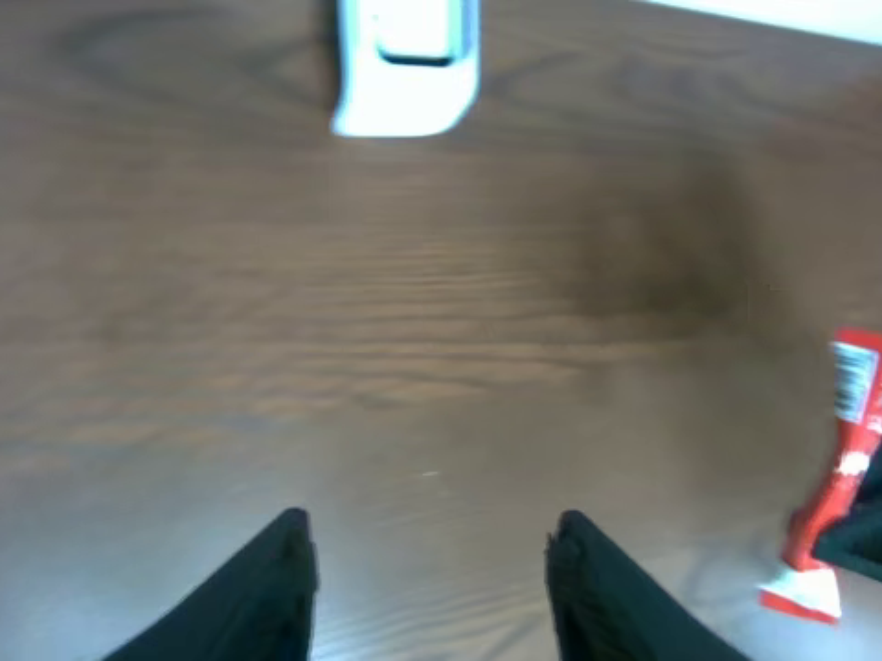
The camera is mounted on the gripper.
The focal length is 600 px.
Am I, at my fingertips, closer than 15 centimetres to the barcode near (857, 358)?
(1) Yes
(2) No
(2) No
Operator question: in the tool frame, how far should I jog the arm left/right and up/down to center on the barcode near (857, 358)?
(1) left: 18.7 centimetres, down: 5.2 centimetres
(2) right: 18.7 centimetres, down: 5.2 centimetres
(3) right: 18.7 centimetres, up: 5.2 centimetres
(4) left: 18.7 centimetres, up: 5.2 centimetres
(2) right: 18.7 centimetres, down: 5.2 centimetres
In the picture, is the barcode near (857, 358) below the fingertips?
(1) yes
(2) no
(2) no
